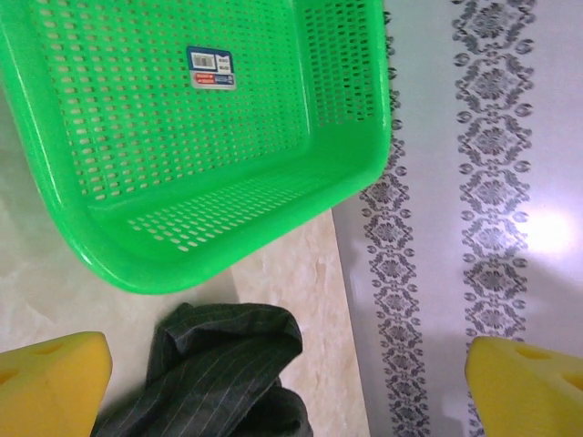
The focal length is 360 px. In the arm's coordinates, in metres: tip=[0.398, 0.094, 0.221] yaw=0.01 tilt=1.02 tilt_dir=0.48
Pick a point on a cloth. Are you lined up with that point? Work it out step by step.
Cloth: pixel (219, 357)
Spot straight below the gripper: (1, 266)
Gap right in the image ≈ 0.127 m
Gap up in the image ≈ -0.086 m
Image right, in the arm's axes = (cos(yaw), sin(yaw)) = (cos(0.01), sin(0.01)) = (1.000, 0.010)
Image up, in the arm's axes = (-sin(yaw), cos(yaw)) = (-0.010, 1.000)
Move = gap right · image right + gap up · image up = 0.127 · (1.000, 0.010) + (-0.086) · (-0.010, 1.000) = (0.128, -0.085) m
New position = tip + move = (0.398, 0.094) + (0.128, -0.085) = (0.526, 0.009) m
Length of the move = √(0.128² + (-0.085)²) = 0.154 m
Lined up (within 0.02 m)? 0.154 ≥ 0.02, so no
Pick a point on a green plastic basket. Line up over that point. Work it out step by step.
Green plastic basket: pixel (168, 177)
Spot straight below the gripper: (1, 266)
Gap right in the image ≈ 0.117 m
Gap up in the image ≈ 0.059 m
Image right, in the arm's axes = (cos(yaw), sin(yaw)) = (cos(0.01), sin(0.01)) = (1.000, 0.010)
Image up, in the arm's axes = (-sin(yaw), cos(yaw)) = (-0.010, 1.000)
Move = gap right · image right + gap up · image up = 0.117 · (1.000, 0.010) + 0.059 · (-0.010, 1.000) = (0.116, 0.060) m
New position = tip + move = (0.398, 0.094) + (0.116, 0.060) = (0.514, 0.154) m
Length of the move = √(0.116² + 0.060²) = 0.131 m
Lined up before the move (within 0.02 m)? 0.131 ≥ 0.02, so no
